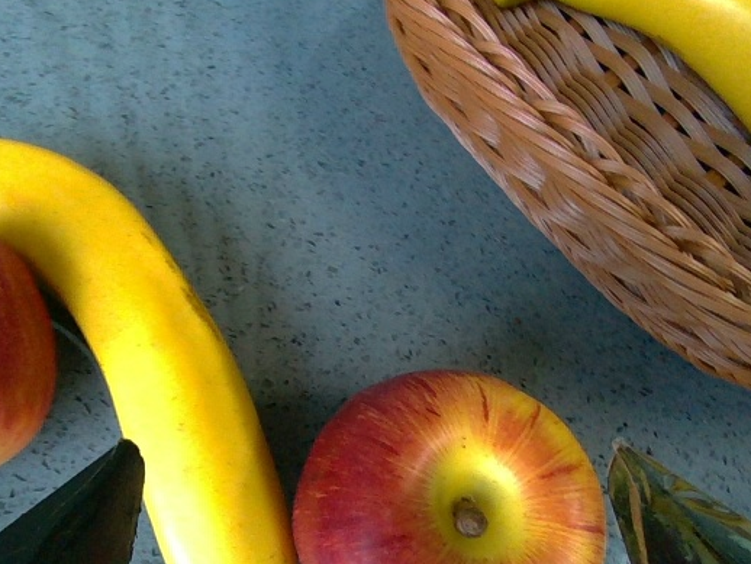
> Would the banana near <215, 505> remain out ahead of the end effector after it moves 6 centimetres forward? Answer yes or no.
No.
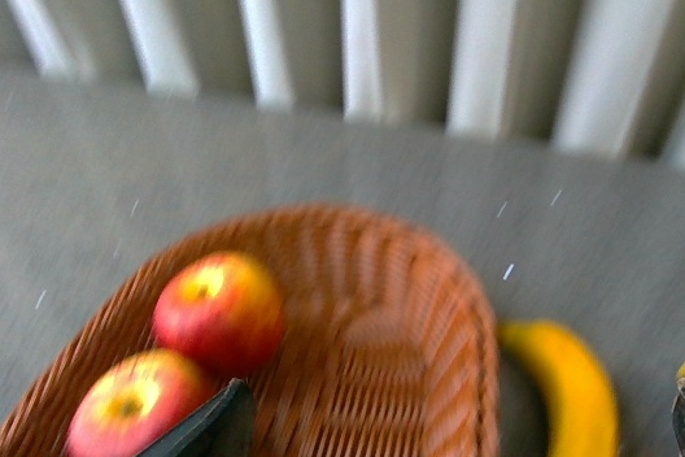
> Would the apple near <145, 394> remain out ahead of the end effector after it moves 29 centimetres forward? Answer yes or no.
No.
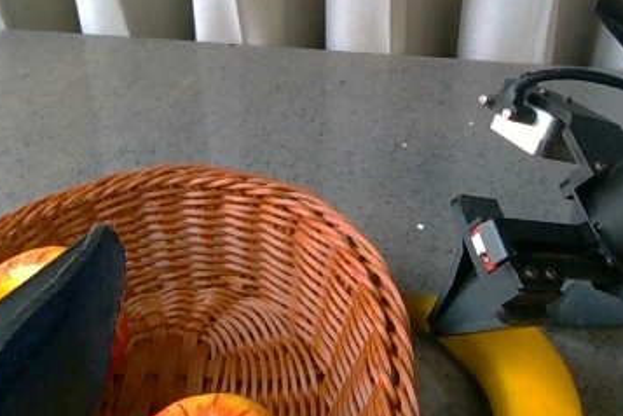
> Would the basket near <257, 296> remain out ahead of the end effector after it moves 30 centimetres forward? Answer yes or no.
No.
